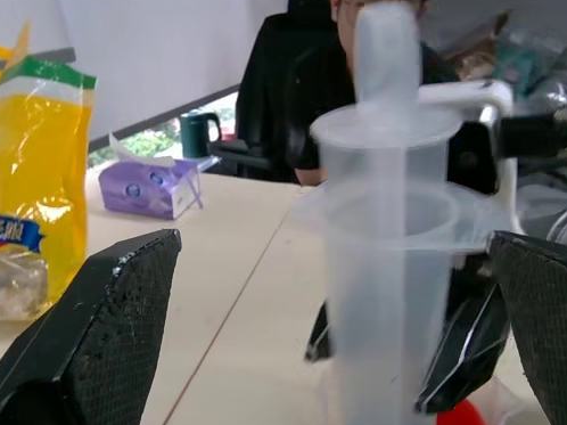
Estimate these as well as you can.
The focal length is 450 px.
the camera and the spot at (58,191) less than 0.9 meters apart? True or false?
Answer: true
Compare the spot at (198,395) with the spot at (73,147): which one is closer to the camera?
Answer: The closer one is the spot at (198,395).
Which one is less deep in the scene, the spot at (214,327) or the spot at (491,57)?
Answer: The spot at (214,327), it seems.
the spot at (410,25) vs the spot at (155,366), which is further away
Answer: The spot at (410,25) sits farther back.
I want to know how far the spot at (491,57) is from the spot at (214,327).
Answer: I get 1.379 meters.
